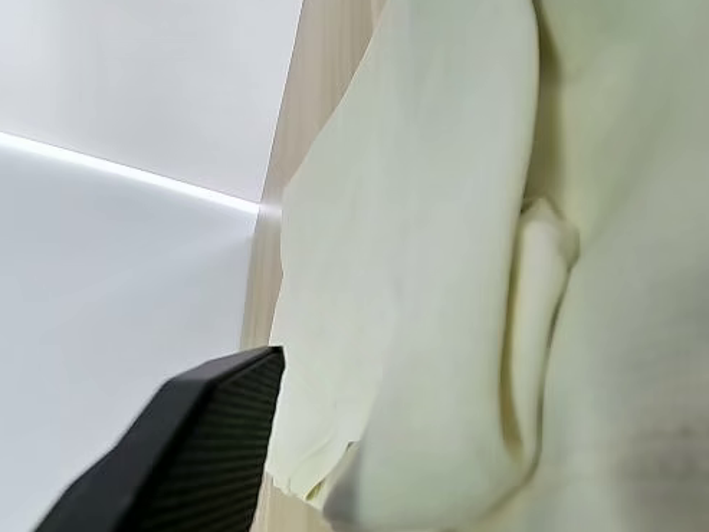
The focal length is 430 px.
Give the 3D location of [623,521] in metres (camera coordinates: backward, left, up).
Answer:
(-0.067, -0.046, -0.043)

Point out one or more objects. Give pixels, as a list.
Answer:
- plain white backdrop (97, 78)

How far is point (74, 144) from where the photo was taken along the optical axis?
82.5 centimetres

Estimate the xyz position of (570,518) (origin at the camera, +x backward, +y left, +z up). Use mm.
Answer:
(-75, -40, -47)

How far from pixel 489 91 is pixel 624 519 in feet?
0.335

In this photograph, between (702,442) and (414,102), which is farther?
(414,102)

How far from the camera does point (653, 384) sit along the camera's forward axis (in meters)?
0.067

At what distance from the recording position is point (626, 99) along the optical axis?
0.291ft

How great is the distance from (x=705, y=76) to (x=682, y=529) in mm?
77

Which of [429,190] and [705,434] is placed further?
[429,190]

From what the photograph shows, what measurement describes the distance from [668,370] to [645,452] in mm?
14

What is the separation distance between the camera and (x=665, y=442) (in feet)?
0.208

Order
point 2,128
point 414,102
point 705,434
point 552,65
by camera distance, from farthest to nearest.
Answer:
1. point 2,128
2. point 414,102
3. point 552,65
4. point 705,434

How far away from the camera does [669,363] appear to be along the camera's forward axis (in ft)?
0.216

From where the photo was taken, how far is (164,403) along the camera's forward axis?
0.069 m

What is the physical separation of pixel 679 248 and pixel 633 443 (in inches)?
1.32

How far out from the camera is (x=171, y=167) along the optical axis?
864mm

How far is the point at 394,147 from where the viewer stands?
0.170m
